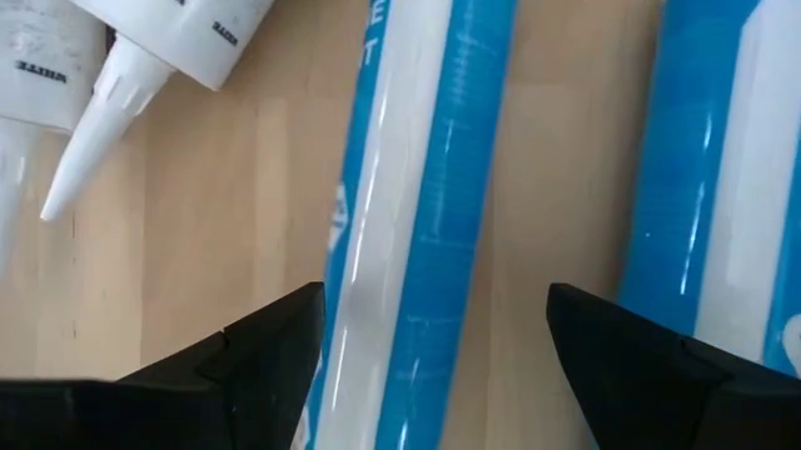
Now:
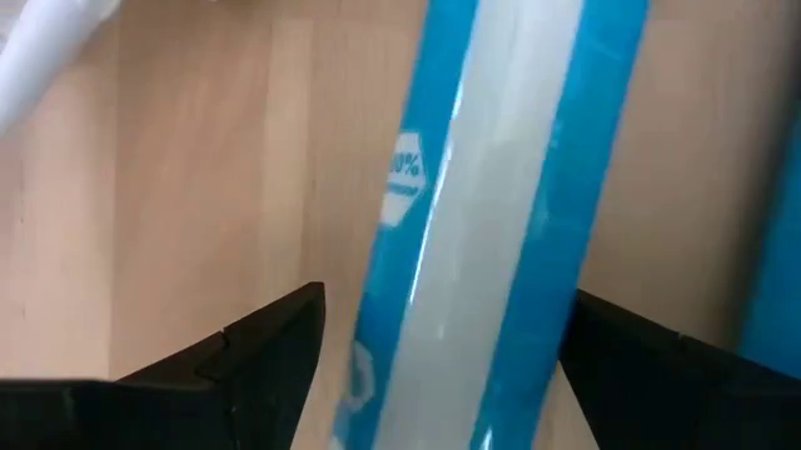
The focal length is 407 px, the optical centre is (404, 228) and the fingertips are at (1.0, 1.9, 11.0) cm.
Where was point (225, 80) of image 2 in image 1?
[226, 147]
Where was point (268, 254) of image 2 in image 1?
[259, 276]
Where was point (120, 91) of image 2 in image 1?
[148, 161]
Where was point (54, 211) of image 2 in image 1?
[99, 252]
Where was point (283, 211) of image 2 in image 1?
[270, 243]
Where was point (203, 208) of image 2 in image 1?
[210, 244]
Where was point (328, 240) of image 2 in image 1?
[302, 262]
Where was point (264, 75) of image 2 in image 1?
[253, 141]
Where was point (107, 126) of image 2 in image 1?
[138, 187]
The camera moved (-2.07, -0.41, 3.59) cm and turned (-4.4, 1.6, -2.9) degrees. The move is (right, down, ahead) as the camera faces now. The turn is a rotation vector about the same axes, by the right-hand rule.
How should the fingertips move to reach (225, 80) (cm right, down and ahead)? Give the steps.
Same point in image 1: (226, 147)
Lens distortion: small
Corrected for the turn = (226, 147) rotated by (4.4, -1.6, 2.9) degrees = (214, 103)
Shift in y = 103 - 80 = 23 px
Pixels from centre = 103 - 228 = -125 px
Depth = (focal length * move down - pixels from centre * move ahead) / shift = (407 * (-0.41) - (-125) * 3.59) / 23 = (-166.87 - (-448.75)) / 23 = 281.88 / 23 = 12.3 cm
Right of the camera = (x - centre x) * depth / focal length = (225 - 404) * 12.3 / 407 = -5.4 cm
Down from the camera = (y - centre y) * depth / focal length = (80 - 228) * 12.3 / 407 = -4.5 cm
From the fingertips = (right, down, depth) - fingertips = (-5.4, -4.5, 12.3) - (1.0, 1.9, 11.0) = (-6.4, -6.4, 1.3) cm
Between the fingers? no
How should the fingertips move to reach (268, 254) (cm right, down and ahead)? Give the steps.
Same point in image 1: (259, 276)
Lens distortion: small
Corrected for the turn = (259, 276) rotated by (4.4, -1.6, 2.9) degrees = (245, 237)
Shift in x = 245 - 268 = -23 px
Pixels from centre = 245 - 404 = -159 px
Depth = (focal length * move right - pixels from centre * move ahead) / shift = (407 * (-2.07) - (-159) * 3.59) / (-23) = (-842.49 - (-570.81)) / (-23) = -271.68 / (-23) = 11.8 cm
Right of the camera = (x - centre x) * depth / focal length = (268 - 404) * 11.8 / 407 = -3.9 cm
Down from the camera = (y - centre y) * depth / focal length = (254 - 228) * 11.8 / 407 = 0.8 cm
From the fingertips = (right, down, depth) - fingertips = (-3.9, 0.8, 11.8) - (1.0, 1.9, 11.0) = (-4.9, -1.1, 0.8) cm
Between the fingers? maybe
